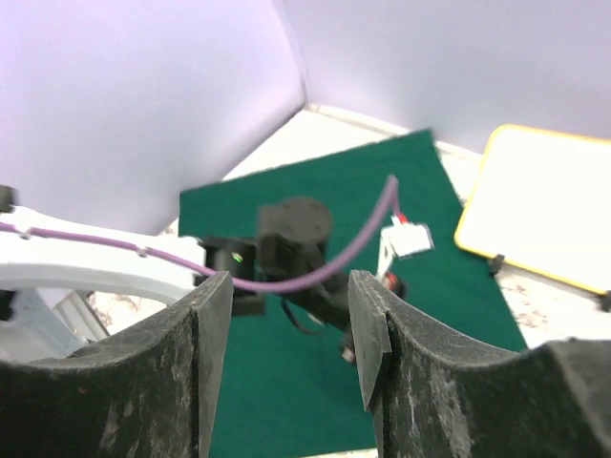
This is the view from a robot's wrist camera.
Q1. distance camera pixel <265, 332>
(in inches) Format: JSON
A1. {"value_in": 25.3}

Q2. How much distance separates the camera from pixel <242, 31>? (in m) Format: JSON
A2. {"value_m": 0.832}

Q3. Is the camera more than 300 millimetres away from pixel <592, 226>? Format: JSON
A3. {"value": true}

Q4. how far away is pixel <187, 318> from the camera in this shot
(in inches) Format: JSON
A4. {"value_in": 3.7}

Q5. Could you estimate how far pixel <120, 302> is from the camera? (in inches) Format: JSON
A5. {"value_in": 30.5}

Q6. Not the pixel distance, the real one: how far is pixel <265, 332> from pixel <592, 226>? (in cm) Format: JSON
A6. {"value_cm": 52.6}

